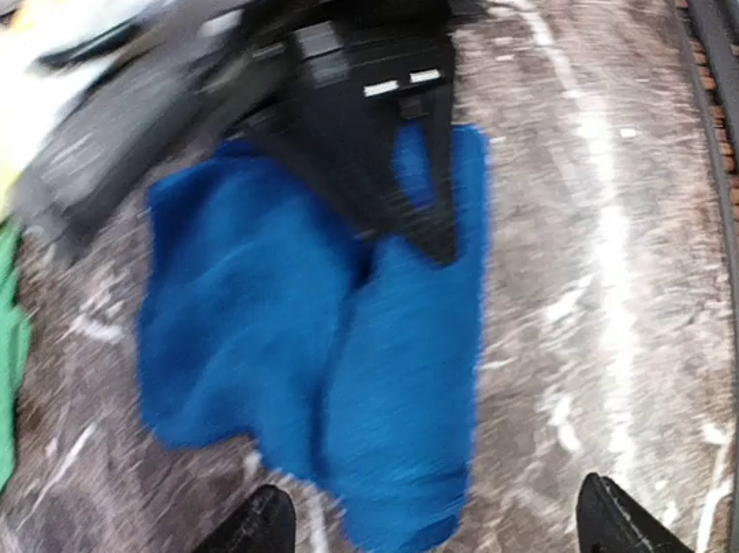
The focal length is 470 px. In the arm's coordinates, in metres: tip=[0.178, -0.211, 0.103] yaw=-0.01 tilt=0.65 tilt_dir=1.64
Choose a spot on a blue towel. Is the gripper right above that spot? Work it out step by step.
Blue towel: pixel (308, 339)
Where the gripper would land: (444, 471)
Gap right in the picture ~ -0.052 m
Gap up in the picture ~ 0.042 m
Picture right, in the arm's axes = (cos(yaw), sin(yaw)) = (cos(-0.01), sin(-0.01)) = (1.000, -0.010)
Picture up, in the arm's axes = (-sin(yaw), cos(yaw)) = (0.010, 1.000)
Move = gap right * picture right + gap up * picture up = -0.052 * (1.000, -0.010) + 0.042 * (0.010, 1.000) = (-0.052, 0.043) m
Goal = tip + move = (0.178, -0.211) + (-0.052, 0.043) = (0.126, -0.168) m
Distance to move = sqrt((-0.052)**2 + 0.043**2) = 0.067 m
Lined up (within 0.02 m)? 0.067 >= 0.02, so no
